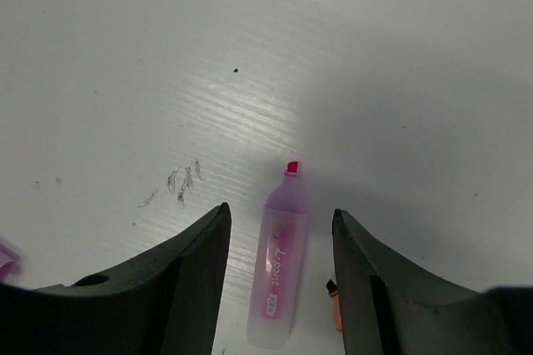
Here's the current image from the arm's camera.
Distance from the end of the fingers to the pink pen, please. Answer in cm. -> 4.2 cm.
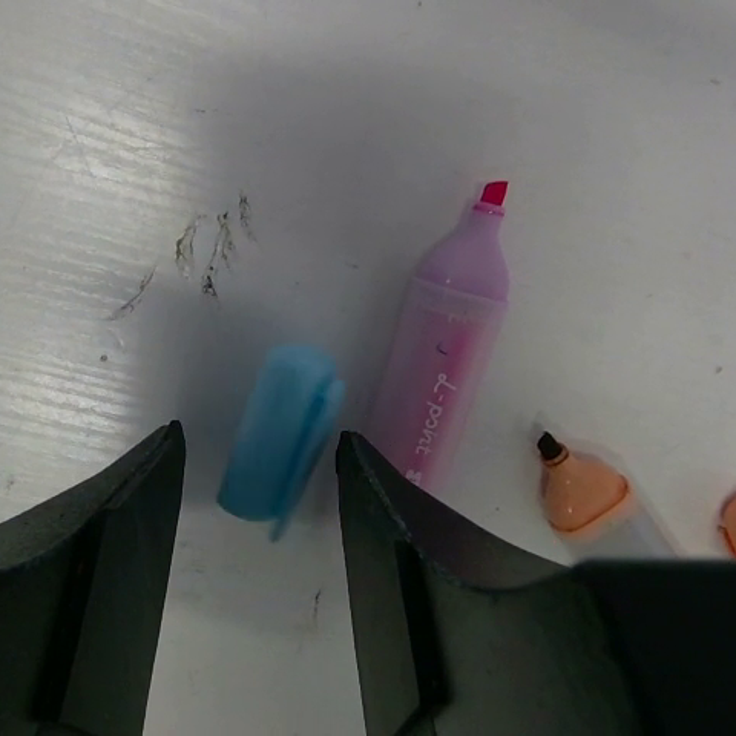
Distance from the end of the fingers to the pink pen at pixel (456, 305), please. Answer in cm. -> 5.7 cm.
